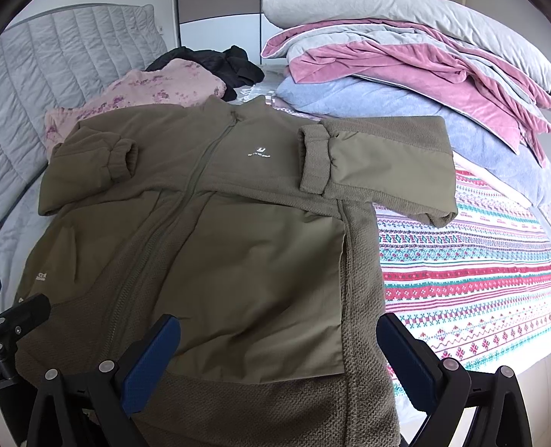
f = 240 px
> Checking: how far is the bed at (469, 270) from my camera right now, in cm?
29.8 centimetres.
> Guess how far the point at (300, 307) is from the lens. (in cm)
23.8 centimetres.
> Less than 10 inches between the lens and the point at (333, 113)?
No.
